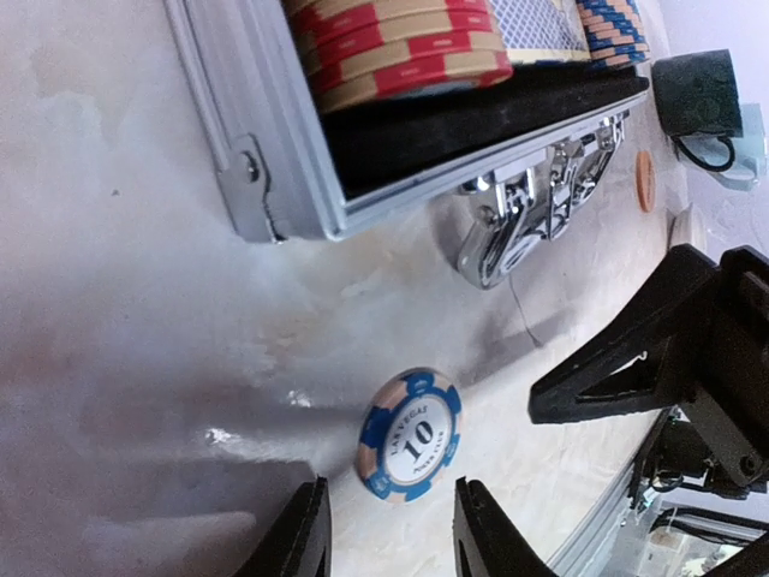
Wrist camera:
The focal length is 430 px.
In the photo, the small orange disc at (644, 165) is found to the right of the gripper.
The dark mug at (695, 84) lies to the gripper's right.
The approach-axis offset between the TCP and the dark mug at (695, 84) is 0.276 m.
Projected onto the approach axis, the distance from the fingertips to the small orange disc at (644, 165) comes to 0.220 m.
